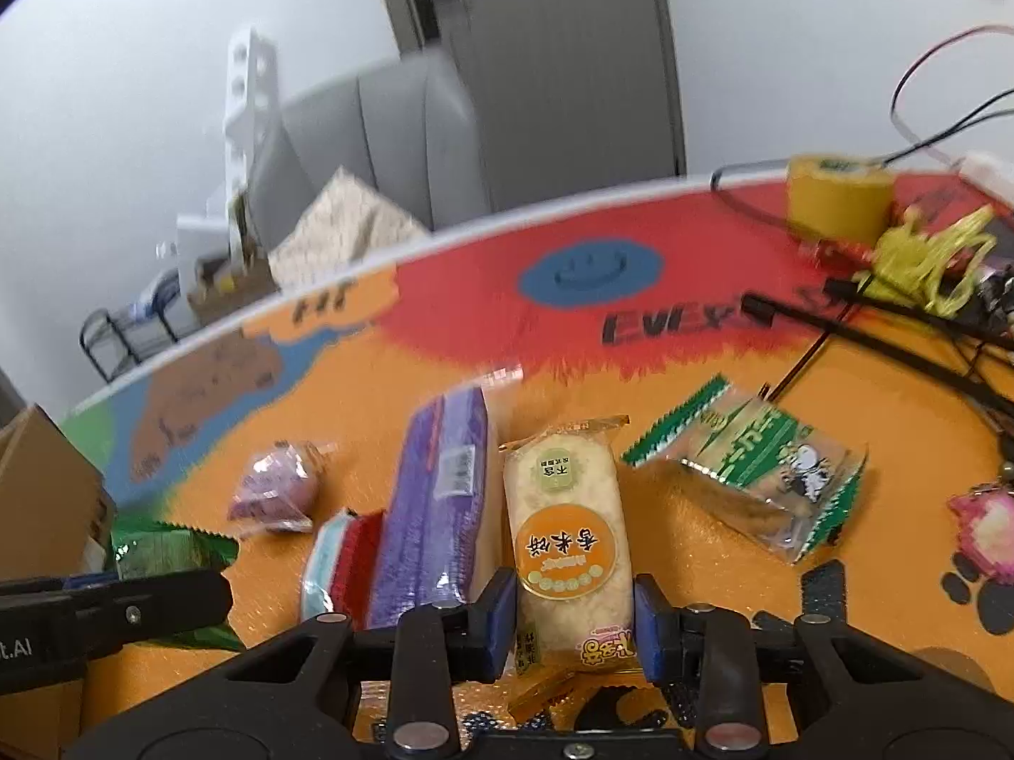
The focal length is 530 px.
Question: If the picture were rotated 90 degrees to the right, would the green packet at (774, 478) sit above or below the long purple packet at (454, 517)?
Answer: Below.

Question: Suppose the tape roll and the green packet at (774, 478) traded spots. Would the tape roll then be farther from the camera than the green packet at (774, 478)?
Answer: No.

Question: Suppose a pointer is wrongly resting on the tape roll instead of the long purple packet at (454, 517). To fix it, should it slide right or left in the picture?
Answer: Left.

Question: Would taping a card over the left half of the image leave the tape roll mostly uncovered?
Answer: Yes.

Question: Would the tape roll take up more of the picture if it were relocated to the green packet at (774, 478)'s position?
Answer: Yes.

